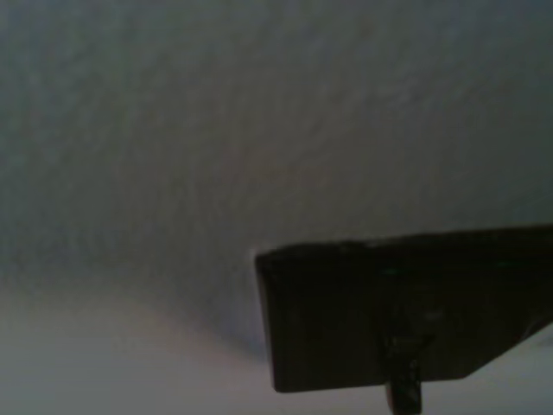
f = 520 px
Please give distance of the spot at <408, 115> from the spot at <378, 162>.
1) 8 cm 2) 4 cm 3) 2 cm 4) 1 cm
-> 4
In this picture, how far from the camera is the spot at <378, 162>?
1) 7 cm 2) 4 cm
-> 1
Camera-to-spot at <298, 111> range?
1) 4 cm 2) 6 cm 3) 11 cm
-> 2
